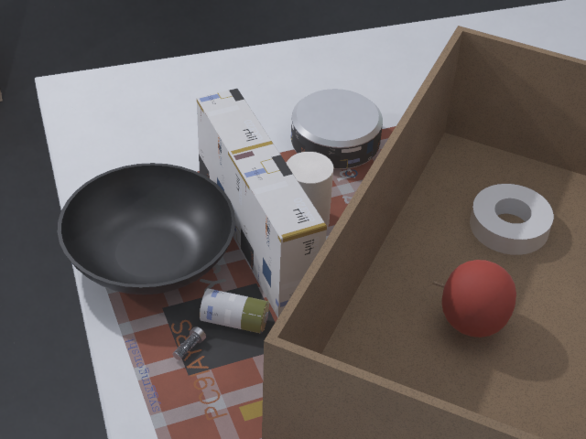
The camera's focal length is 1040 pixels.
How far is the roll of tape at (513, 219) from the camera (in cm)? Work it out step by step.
Physical span ≈ 6.8 cm
Edges: (471, 209), (550, 229)
Span in pixels = sqrt((550 - 471)^2 + (229 - 209)^2) = 81 px
Distance = focal length * physical span / span in pixels = 1040 * 6.8 / 81 = 87.3 cm
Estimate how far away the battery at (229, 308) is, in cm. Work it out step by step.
Physical span ≈ 5.2 cm
Edges: (202, 303), (266, 317)
Span in pixels = sqrt((266 - 202)^2 + (317 - 303)^2) = 66 px
Distance = focal length * physical span / span in pixels = 1040 * 5.2 / 66 = 81.9 cm
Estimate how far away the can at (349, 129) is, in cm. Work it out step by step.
Physical span ≈ 8.3 cm
Edges: (291, 129), (381, 129)
Span in pixels = 381 - 291 = 90 px
Distance = focal length * physical span / span in pixels = 1040 * 8.3 / 90 = 95.9 cm
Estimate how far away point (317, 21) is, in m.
2.35
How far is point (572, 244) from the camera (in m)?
0.91
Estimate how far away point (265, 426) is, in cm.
73.4
